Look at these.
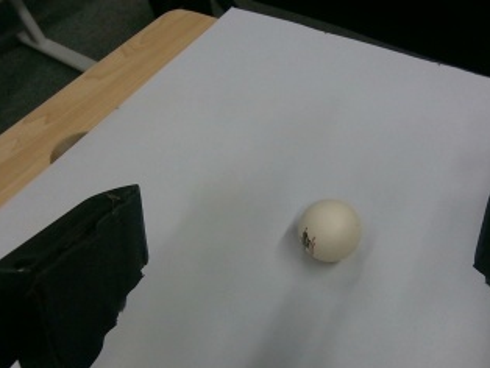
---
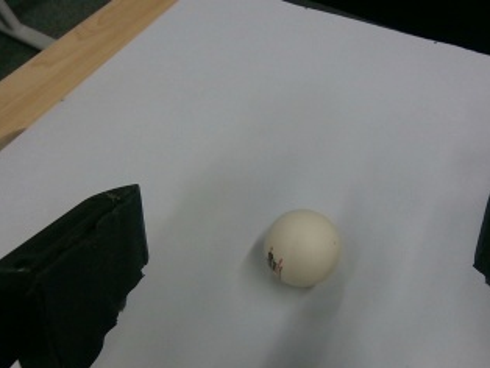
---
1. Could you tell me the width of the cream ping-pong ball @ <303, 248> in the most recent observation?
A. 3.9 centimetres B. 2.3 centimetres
A
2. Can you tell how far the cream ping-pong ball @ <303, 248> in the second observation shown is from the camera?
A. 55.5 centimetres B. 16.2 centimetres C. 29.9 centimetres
B
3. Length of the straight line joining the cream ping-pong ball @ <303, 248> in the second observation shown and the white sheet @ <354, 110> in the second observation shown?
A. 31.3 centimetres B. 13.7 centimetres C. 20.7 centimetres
B
